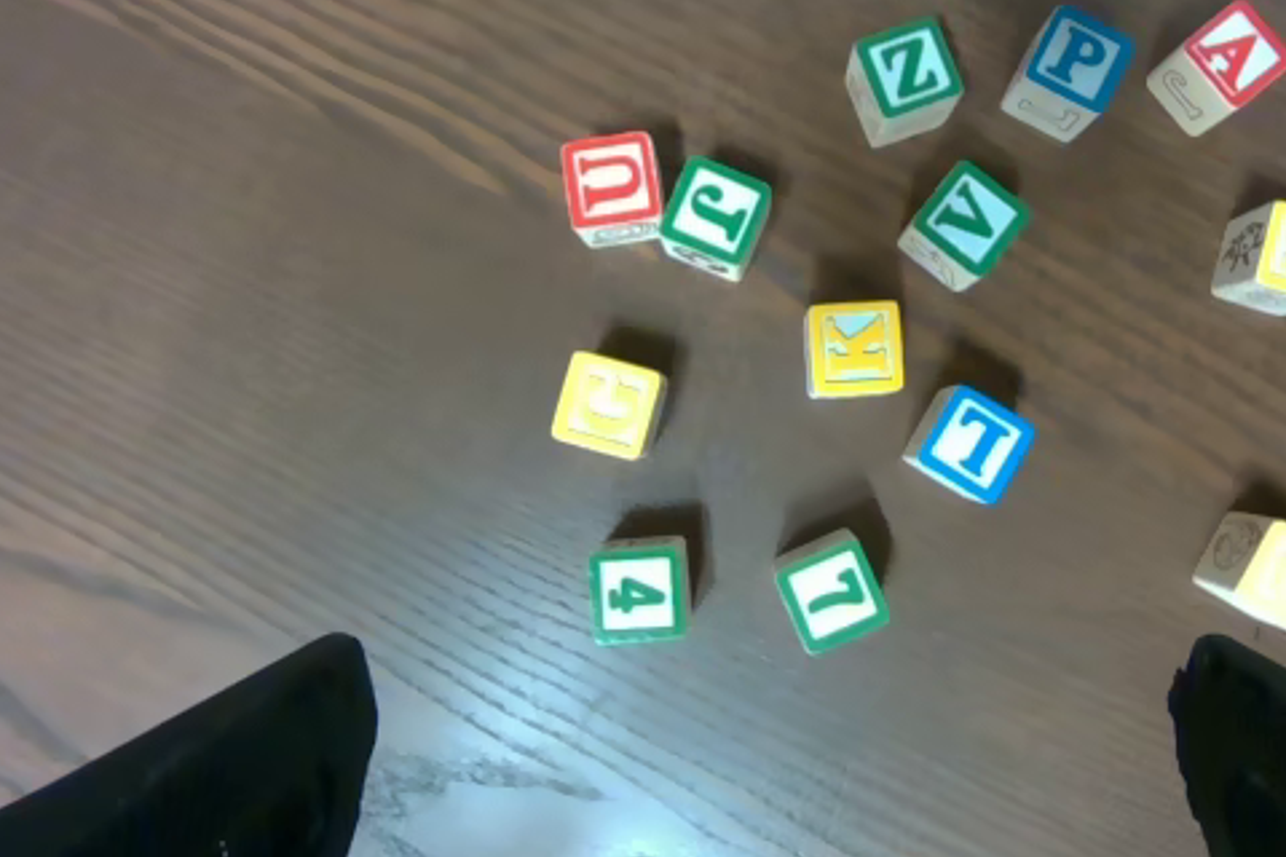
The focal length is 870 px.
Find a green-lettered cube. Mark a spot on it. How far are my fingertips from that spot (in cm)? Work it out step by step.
Where the fingertips would meet: at (758, 688), depth: about 9.5 cm
Green-lettered cube: at (971, 218), depth: about 29.2 cm
Forward = object depth - fingertip depth = 29.2 - 9.5 = 19.7 cm
Right of the fingertips: about 6.9 cm
Down from the fingertips: about -8.8 cm
Total distance = sqrt(forward^2 + right^2 + down^2) = sqrt(19.7^2 + 6.9^2 + (-8.8)^2) = 22.7 cm
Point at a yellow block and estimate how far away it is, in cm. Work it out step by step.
Location: (609, 397)
Edge pixels: (564, 393), (654, 419)
Size in pixels = sqrt((654 - 564)^2 + (419 - 393)^2) = 94 px
Actual size: about 3.1 cm
Distance = focal length * actual size / size in pixels = 870 * 3.1 / 94 = 28.7 cm
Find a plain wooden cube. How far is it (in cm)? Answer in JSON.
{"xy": [1271, 569], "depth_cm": 28.6}
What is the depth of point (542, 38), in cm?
32.4
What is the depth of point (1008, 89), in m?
0.319
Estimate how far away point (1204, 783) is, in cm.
9.1
